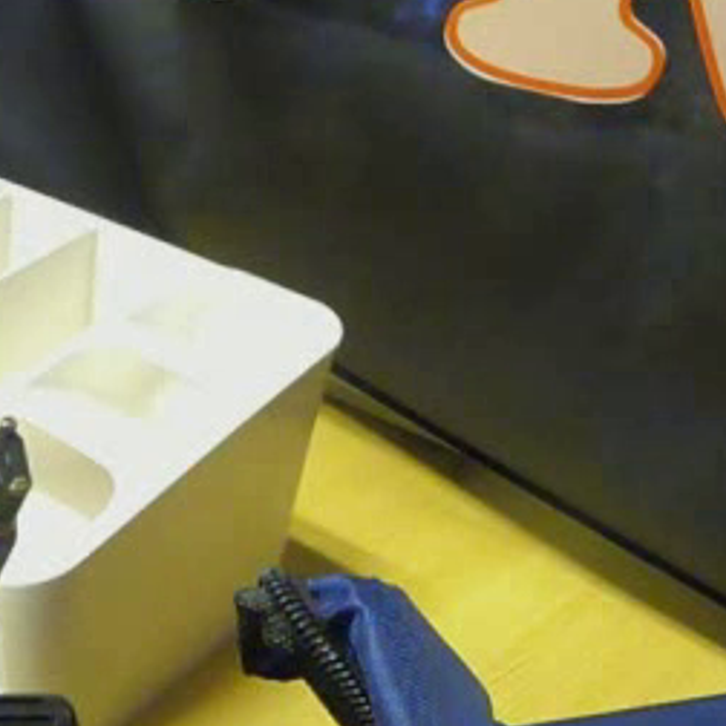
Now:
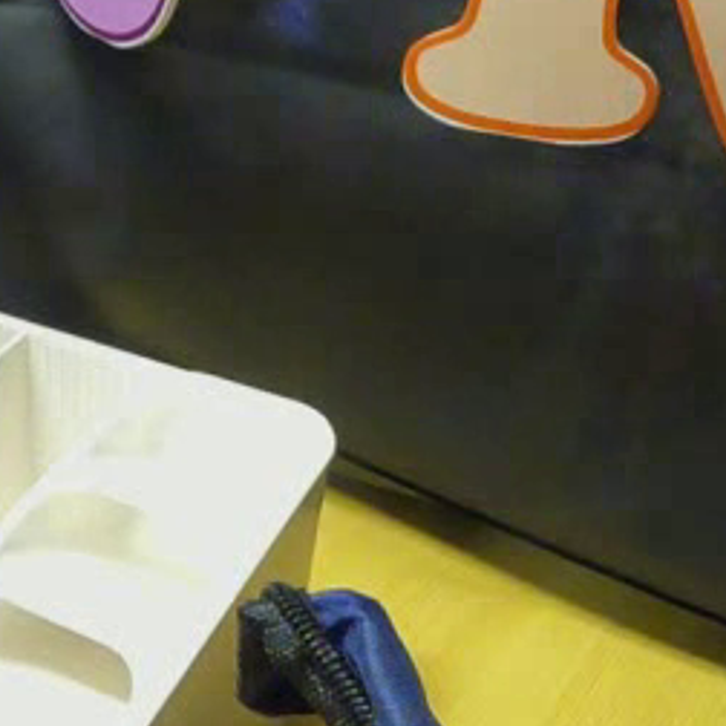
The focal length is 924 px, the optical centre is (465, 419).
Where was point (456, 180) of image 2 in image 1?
[487, 130]
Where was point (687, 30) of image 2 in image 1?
[693, 6]
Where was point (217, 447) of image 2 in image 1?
[241, 335]
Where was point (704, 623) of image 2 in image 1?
[685, 587]
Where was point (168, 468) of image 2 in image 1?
[195, 347]
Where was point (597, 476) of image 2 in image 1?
[594, 424]
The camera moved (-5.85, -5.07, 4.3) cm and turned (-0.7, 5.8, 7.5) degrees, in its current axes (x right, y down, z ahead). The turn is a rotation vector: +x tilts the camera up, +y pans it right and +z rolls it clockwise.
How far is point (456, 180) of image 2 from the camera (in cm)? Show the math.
Match in image 1: (487, 130)
Lens distortion: too large to triangulate
Depth by eye ≈ 47.3 cm
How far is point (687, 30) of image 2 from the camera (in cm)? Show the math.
Match in image 1: (693, 6)
Lens distortion: too large to triangulate
Depth by eye ≈ 37.9 cm
